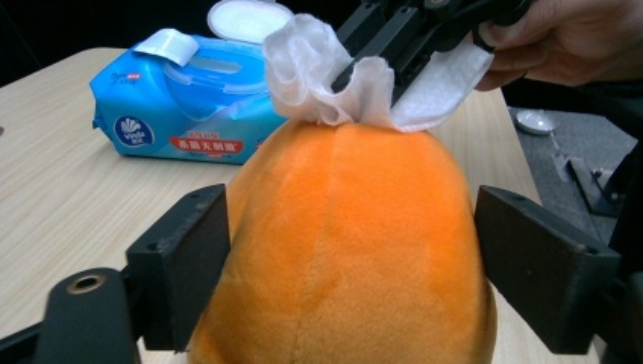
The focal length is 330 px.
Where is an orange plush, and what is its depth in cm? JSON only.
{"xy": [354, 285], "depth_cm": 7.4}
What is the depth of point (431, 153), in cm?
9.7
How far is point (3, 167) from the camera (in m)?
0.286
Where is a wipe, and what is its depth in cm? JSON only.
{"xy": [307, 55], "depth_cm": 10.2}
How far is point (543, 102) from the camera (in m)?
1.299
